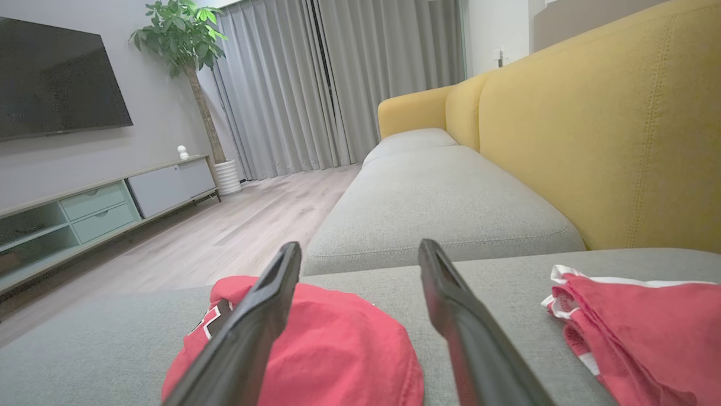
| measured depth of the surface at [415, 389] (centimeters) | 20 |
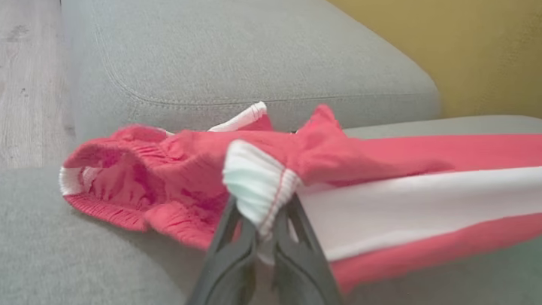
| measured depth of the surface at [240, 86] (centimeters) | 45 |
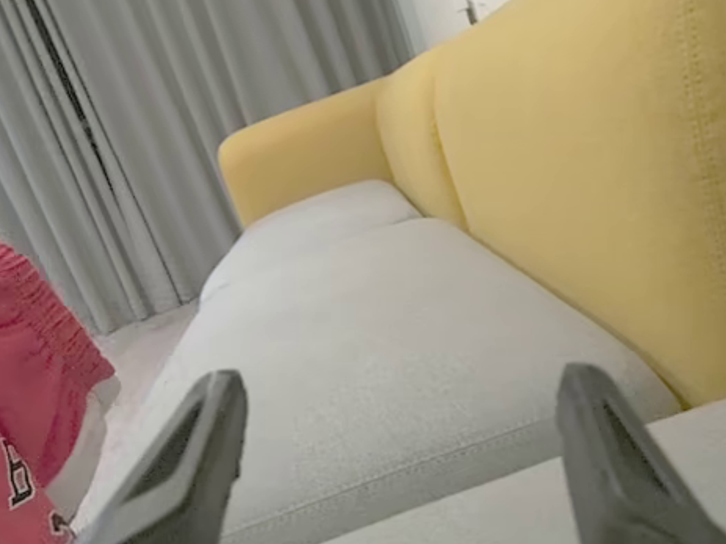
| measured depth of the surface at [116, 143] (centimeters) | 364 |
